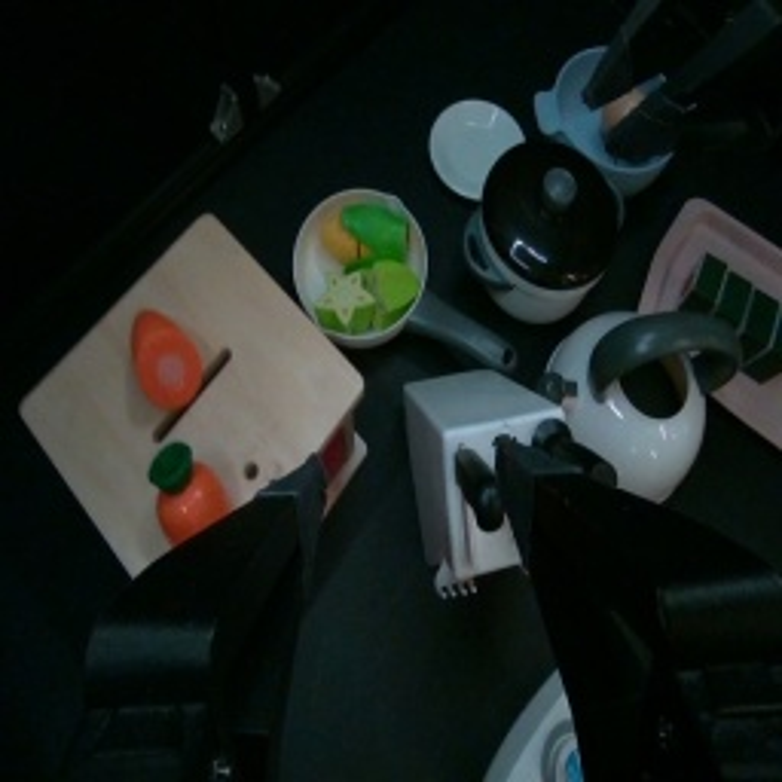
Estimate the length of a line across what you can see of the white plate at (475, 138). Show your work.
Real size ≈ 8.6 cm
Edges: (442, 179), (496, 106)
Size in pixels = √((496 − 442)² + (179 − 106)²) = 91 px
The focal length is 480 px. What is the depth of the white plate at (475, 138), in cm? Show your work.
Depth = focal length × real size ÷ size in pixels = 480 × 8.6 ÷ 91 = 45.4 cm
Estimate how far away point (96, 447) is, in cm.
26.0
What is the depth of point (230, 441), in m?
0.263
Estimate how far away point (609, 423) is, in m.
0.311
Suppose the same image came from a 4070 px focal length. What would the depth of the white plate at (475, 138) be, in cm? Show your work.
Depth = focal length × real size ÷ size in pixels = 4070 × 8.6 ÷ 91 = 384.6 cm
